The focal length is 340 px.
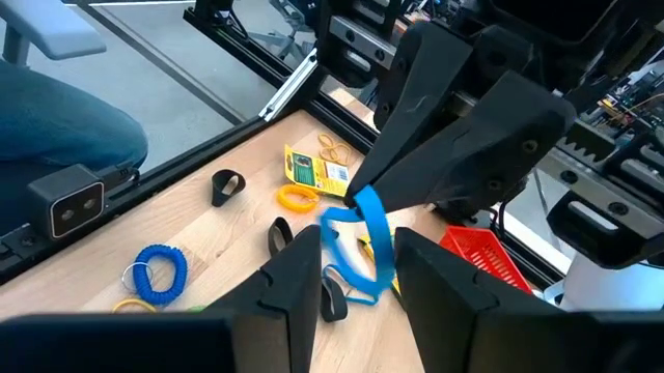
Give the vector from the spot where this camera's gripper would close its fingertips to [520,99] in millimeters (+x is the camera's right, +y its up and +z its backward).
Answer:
(60, 50, -14)

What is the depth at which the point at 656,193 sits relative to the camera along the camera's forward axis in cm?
13.2

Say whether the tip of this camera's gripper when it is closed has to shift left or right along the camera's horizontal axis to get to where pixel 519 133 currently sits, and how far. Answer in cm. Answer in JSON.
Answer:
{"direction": "right", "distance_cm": 5.9}

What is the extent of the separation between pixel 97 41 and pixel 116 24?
1.697m

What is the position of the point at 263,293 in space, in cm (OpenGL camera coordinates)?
(-1.3, -2.0, -6.3)

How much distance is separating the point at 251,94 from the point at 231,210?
1.764 meters

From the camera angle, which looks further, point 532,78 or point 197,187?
point 197,187

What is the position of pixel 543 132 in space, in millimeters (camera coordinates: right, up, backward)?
(79, 20, -123)

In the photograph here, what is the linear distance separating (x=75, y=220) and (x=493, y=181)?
30.3 centimetres

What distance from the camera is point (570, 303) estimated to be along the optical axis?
484mm

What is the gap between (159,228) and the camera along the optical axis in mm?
329

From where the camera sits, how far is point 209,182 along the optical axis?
399 millimetres

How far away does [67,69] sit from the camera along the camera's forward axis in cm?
148.8

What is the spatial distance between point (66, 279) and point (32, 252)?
0.032m

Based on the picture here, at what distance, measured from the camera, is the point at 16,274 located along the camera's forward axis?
25.0cm

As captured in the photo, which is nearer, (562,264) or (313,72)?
(313,72)

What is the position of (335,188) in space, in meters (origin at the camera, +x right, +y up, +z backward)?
(0.008, -0.003, -0.495)

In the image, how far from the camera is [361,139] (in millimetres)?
619

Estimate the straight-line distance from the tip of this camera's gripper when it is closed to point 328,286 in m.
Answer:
0.264

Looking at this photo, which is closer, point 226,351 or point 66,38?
point 226,351

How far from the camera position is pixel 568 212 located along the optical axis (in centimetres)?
15.7

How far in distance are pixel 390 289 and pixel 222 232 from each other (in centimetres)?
21.7

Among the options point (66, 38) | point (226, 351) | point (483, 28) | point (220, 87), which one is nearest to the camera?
point (226, 351)

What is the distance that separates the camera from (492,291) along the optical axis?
65mm

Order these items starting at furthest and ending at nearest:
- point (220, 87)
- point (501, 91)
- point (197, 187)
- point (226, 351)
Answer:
point (220, 87) → point (197, 187) → point (501, 91) → point (226, 351)

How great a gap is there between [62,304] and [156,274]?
67mm

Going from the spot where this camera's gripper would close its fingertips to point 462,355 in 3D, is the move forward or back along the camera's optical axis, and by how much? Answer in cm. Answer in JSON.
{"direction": "back", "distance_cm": 4.4}
